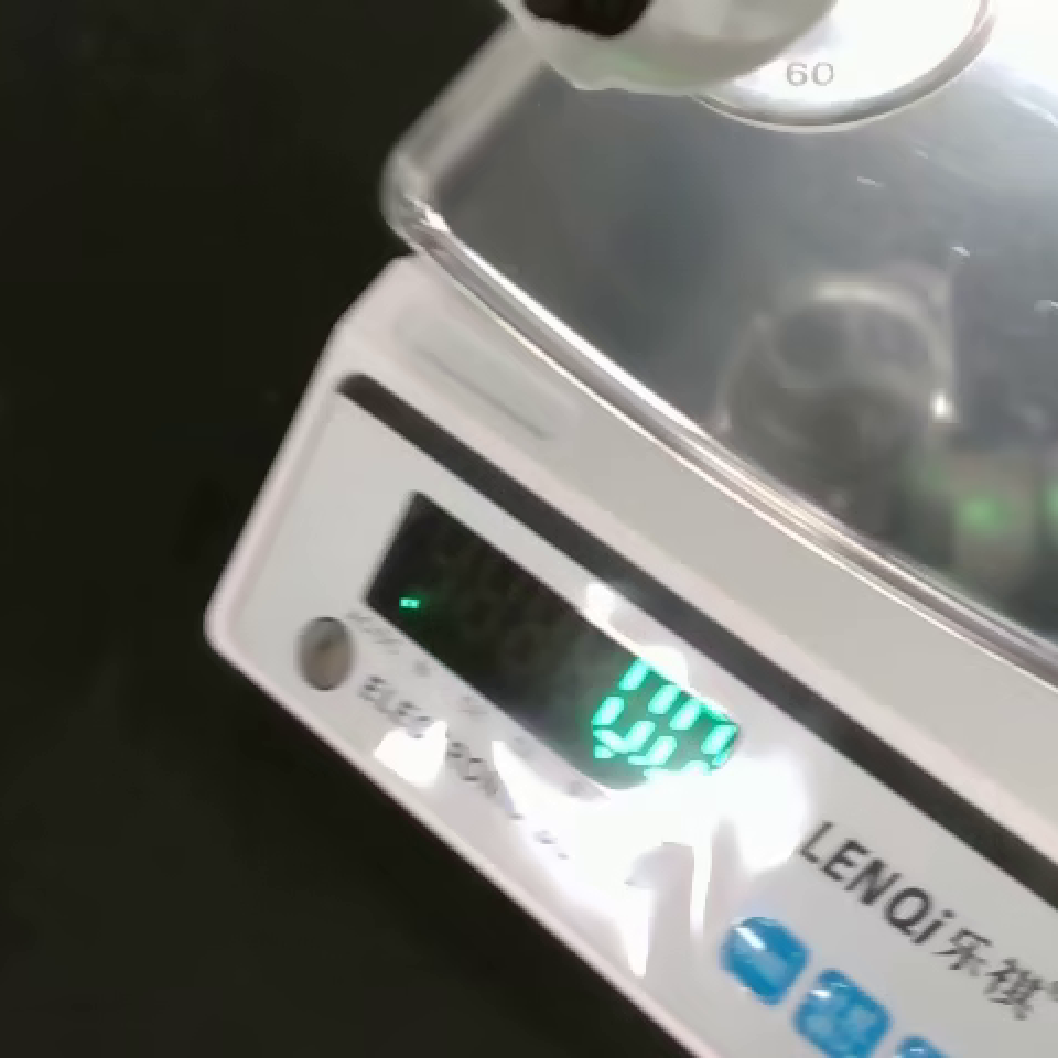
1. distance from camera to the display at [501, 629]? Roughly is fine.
25 centimetres
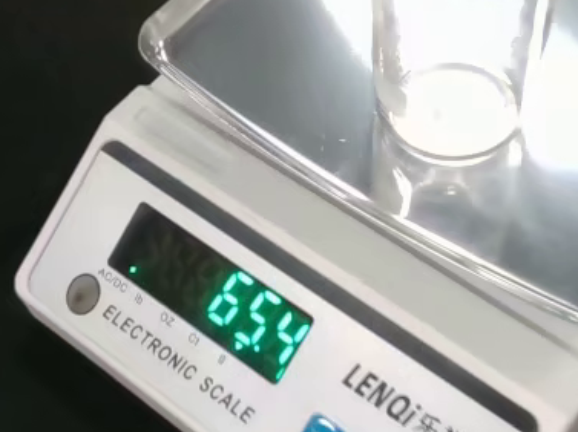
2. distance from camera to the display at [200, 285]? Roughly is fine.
31 centimetres
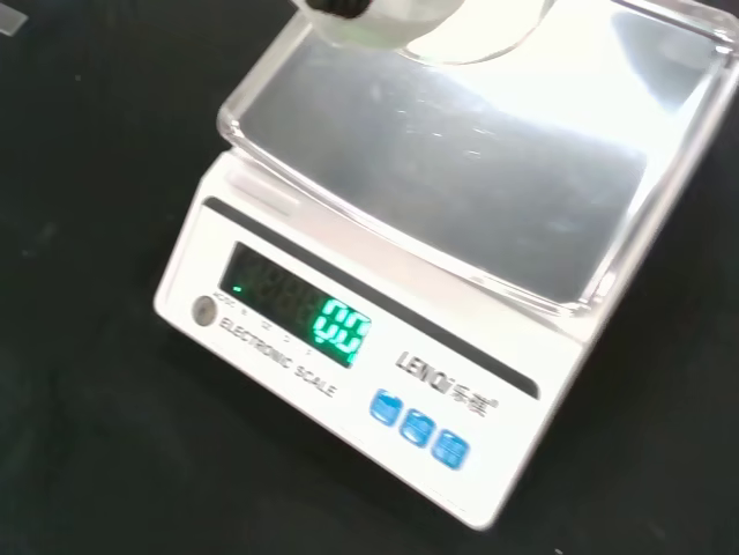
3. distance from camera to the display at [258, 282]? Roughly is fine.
33 centimetres
